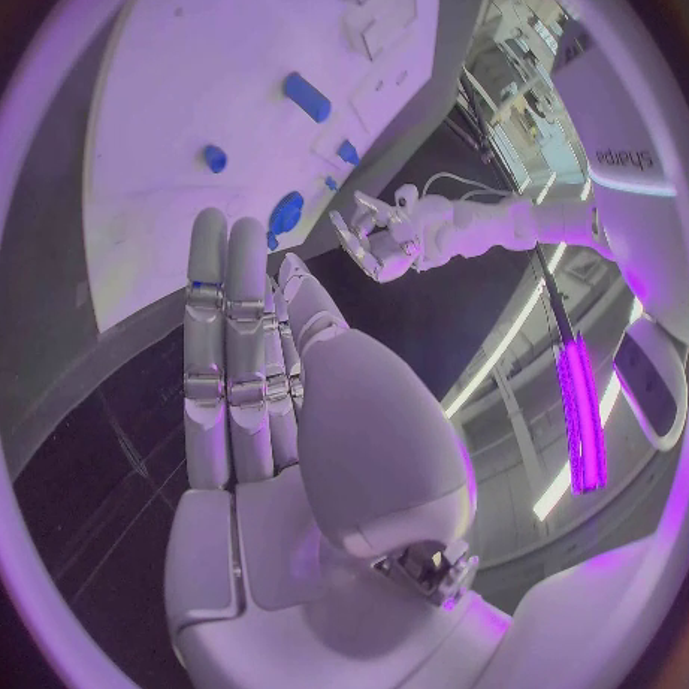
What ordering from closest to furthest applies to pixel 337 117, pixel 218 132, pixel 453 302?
pixel 218 132
pixel 337 117
pixel 453 302

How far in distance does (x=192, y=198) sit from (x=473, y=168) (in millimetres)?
855

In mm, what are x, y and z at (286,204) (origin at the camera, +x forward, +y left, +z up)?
(237, 78, 151)

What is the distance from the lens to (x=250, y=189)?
173 mm

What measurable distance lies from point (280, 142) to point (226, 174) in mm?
61

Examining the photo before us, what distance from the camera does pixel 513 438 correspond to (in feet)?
6.354

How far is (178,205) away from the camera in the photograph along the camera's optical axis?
11.2 cm

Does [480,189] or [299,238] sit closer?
[299,238]

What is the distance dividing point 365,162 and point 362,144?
89 millimetres

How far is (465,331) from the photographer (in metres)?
1.010

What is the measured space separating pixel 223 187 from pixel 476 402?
3220 mm

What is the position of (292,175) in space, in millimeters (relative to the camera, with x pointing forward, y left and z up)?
(214, 65, 171)

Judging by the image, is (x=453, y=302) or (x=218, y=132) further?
(x=453, y=302)

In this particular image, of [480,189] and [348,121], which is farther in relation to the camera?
[480,189]

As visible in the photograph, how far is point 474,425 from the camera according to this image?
8.232 ft

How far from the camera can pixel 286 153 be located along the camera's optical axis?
6.77 inches

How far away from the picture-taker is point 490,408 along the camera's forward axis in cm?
243.2

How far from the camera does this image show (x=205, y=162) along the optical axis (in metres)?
0.106

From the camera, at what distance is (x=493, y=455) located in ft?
6.741

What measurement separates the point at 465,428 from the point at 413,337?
7.685ft

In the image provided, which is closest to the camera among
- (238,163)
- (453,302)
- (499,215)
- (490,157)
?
(238,163)

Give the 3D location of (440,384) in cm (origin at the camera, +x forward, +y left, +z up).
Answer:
(111.9, -57.1, -19.5)

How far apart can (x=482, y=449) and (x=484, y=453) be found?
0.235 ft
